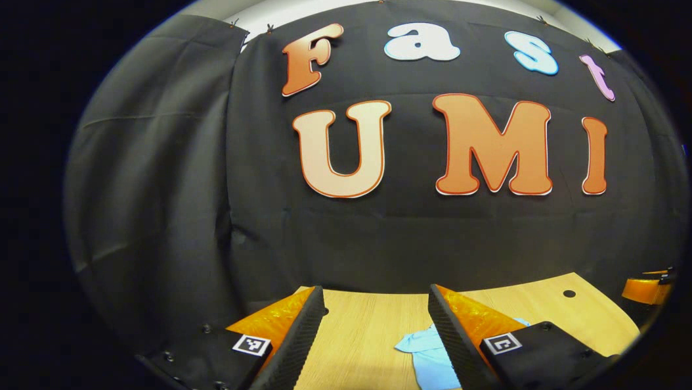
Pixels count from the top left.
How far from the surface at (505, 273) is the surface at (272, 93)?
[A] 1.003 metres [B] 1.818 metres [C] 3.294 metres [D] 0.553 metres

[A] 1.003 metres

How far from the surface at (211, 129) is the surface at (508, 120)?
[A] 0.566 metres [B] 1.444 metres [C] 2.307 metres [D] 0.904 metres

[D] 0.904 metres

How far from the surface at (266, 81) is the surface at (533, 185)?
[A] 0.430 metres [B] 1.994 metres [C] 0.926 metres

[C] 0.926 metres

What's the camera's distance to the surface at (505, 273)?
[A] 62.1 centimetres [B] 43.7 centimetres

[B] 43.7 centimetres

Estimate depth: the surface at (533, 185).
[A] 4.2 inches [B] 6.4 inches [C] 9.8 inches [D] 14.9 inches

[D] 14.9 inches

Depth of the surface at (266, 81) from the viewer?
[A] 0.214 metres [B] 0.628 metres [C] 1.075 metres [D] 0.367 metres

[B] 0.628 metres

